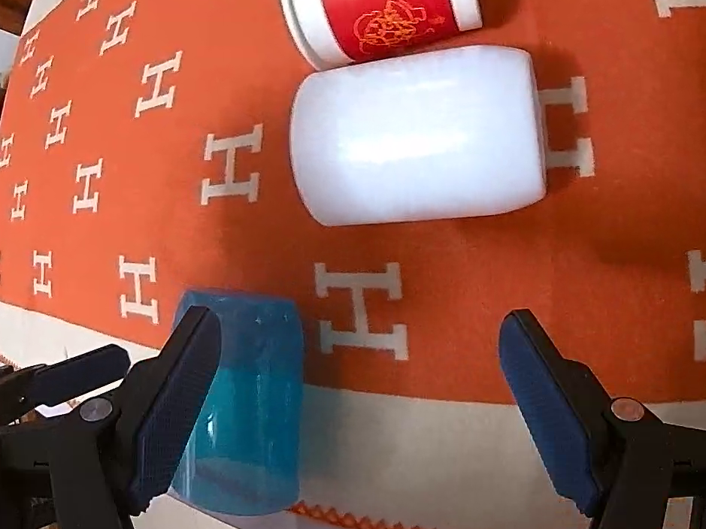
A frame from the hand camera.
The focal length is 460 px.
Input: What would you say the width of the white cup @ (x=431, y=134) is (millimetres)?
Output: About 63 mm
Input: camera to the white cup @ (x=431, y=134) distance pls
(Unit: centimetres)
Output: About 15.8 cm
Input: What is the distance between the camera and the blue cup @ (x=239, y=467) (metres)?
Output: About 0.167 m
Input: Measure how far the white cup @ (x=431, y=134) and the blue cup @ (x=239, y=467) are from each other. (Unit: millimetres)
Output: About 155 mm
